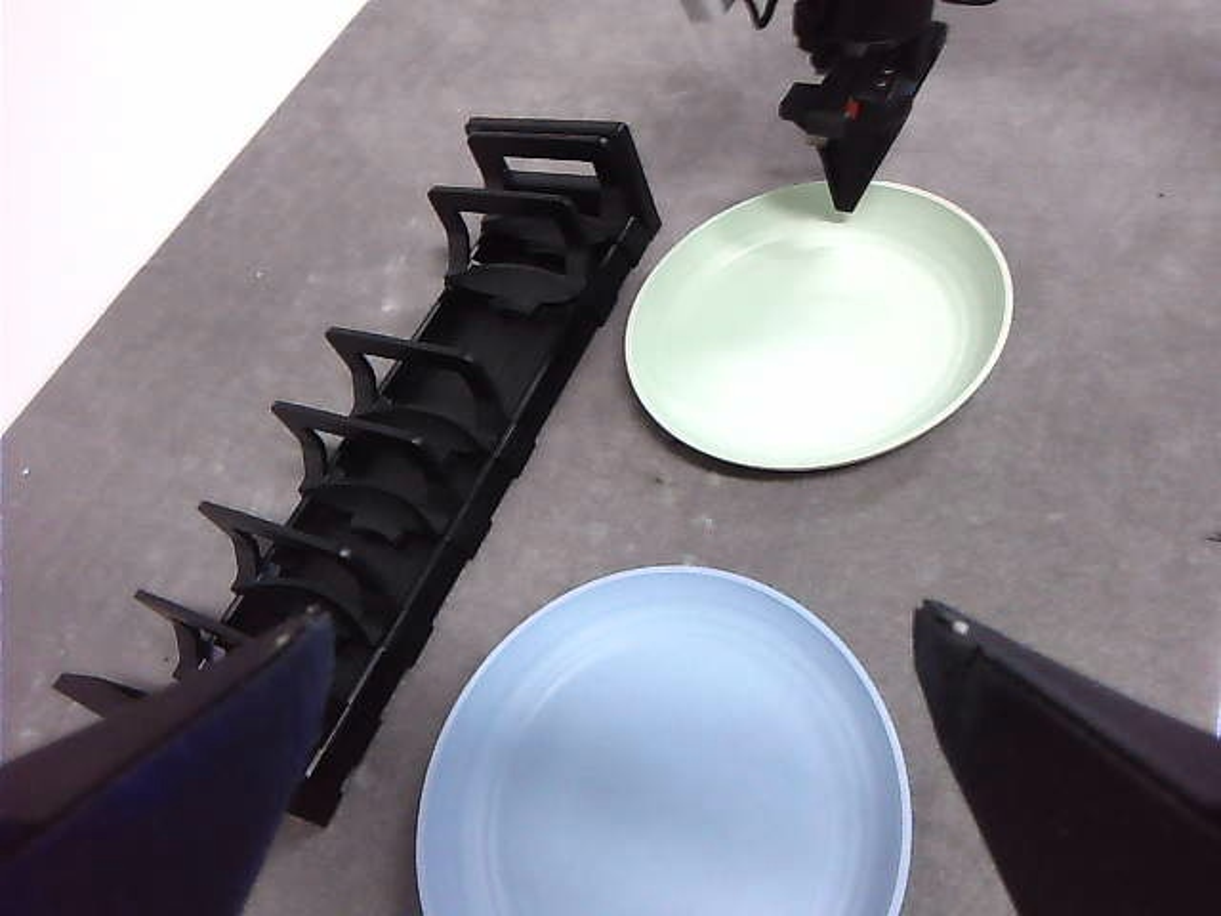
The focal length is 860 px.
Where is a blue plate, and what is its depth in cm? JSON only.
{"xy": [670, 743], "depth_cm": 37.1}
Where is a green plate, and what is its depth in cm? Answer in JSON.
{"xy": [821, 327], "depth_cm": 47.5}
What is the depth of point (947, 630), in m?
0.117
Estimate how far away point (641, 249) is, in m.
0.552
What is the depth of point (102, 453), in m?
0.601
